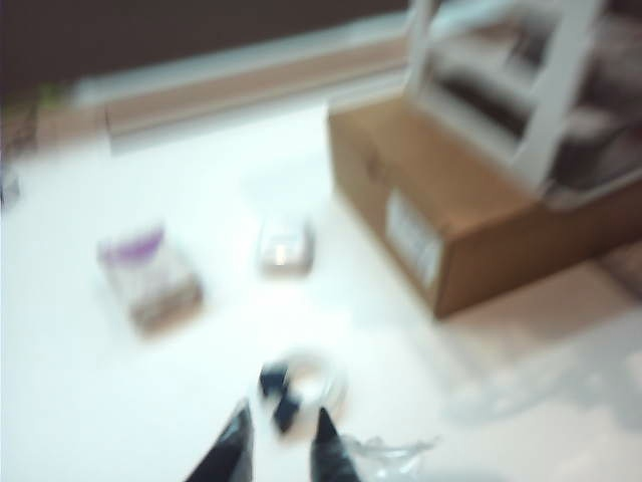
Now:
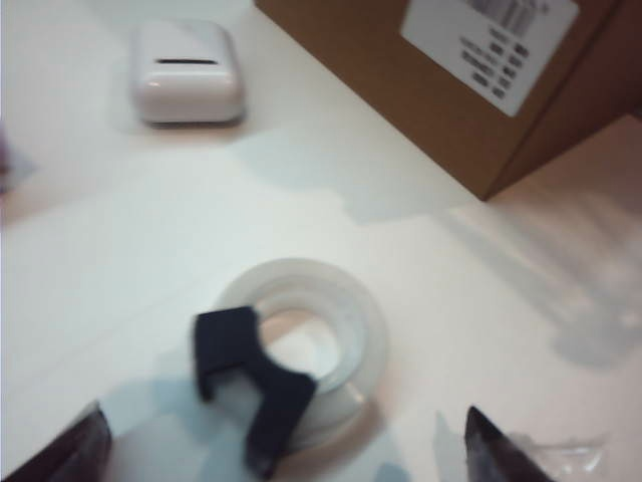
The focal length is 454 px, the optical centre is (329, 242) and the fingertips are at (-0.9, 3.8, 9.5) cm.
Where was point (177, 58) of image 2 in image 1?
[280, 236]
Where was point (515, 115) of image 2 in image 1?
[429, 287]
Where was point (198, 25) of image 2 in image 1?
[293, 217]
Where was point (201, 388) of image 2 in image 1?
[264, 393]
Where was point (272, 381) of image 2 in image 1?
[285, 393]
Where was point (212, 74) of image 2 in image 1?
[293, 248]
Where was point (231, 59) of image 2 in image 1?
[304, 239]
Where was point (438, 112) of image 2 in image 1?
[406, 274]
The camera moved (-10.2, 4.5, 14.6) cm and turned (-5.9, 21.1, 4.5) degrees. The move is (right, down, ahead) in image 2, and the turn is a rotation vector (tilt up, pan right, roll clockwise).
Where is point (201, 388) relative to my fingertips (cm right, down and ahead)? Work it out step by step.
Match in image 1: (264, 393)
Lens distortion: small
Corrected for the turn = (264, 393) rotated by (5.9, -21.1, -4.5) degrees = (92, 370)
Disparity in x = 92 - 201 = -109 px
Pixels from centre = 92 - 329 = -237 px
Depth = (focal length * move right - pixels from centre * move ahead) / disparity = (454 * (-10.2) - (-237) * 14.6) / (-109) = (-4630.8 - (-3460.2)) / (-109) = -1170.6 / (-109) = 10.7 cm
Right of the camera = (x - centre x) * depth / focal length = (201 - 329) * 10.7 / 454 = -3.0 cm
Down from the camera = (y - centre y) * depth / focal length = (388 - 242) * 10.7 / 454 = 3.4 cm
From the fingertips = (right, down, depth) - fingertips = (-3.0, 3.4, 10.7) - (-0.9, 3.8, 9.5) = (-2.1, -0.4, 1.2) cm
Between the fingers? maybe
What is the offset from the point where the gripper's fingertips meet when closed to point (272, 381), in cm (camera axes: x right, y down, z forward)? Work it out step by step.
Match in image 1: (285, 393)
Lens distortion: small
Corrected for the turn = (285, 393) rotated by (5.9, -21.1, -4.5) degrees = (118, 365)
Disparity in x = 118 - 272 = -154 px
Pixels from centre = 118 - 329 = -211 px
Depth = (focal length * move right - pixels from centre * move ahead) / disparity = (454 * (-10.2) - (-211) * 14.6) / (-154) = (-4630.8 - (-3080.6)) / (-154) = -1550.2 / (-154) = 10.1 cm
Right of the camera = (x - centre x) * depth / focal length = (272 - 329) * 10.1 / 454 = -1.3 cm
Down from the camera = (y - centre y) * depth / focal length = (381 - 242) * 10.1 / 454 = 3.1 cm
From the fingertips = (right, down, depth) - fingertips = (-1.3, 3.1, 10.1) - (-0.9, 3.8, 9.5) = (-0.4, -0.7, 0.6) cm
Between the fingers? maybe
